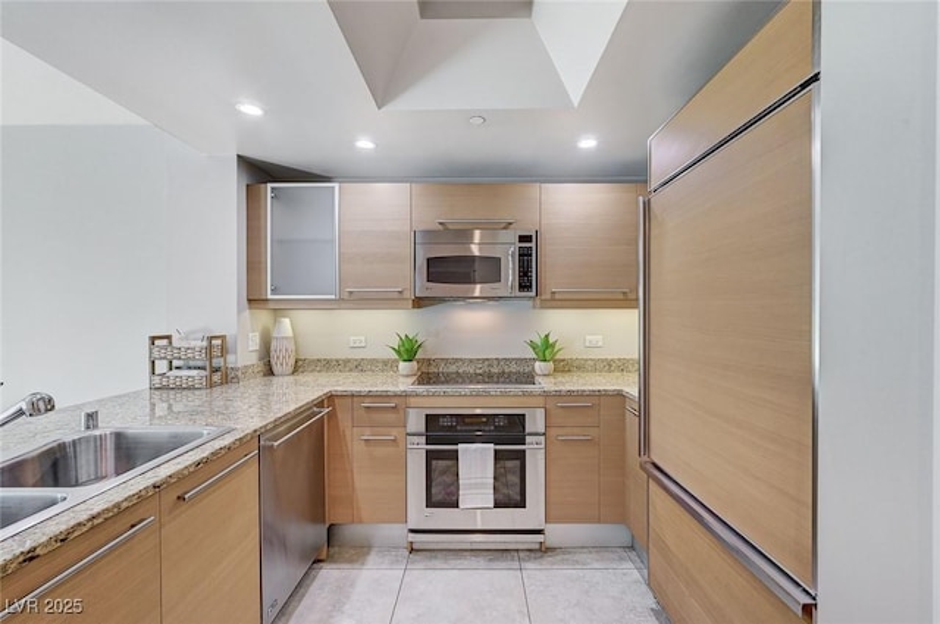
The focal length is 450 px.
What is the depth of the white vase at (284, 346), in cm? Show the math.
Endpoints: (282, 317), (282, 376)
True span ≈ 38.2 cm
Span in pixels = 376 - 317 = 59 px
Depth = focal length × true span / span in pixels = 450 × 38.2 / 59 = 291.4 cm
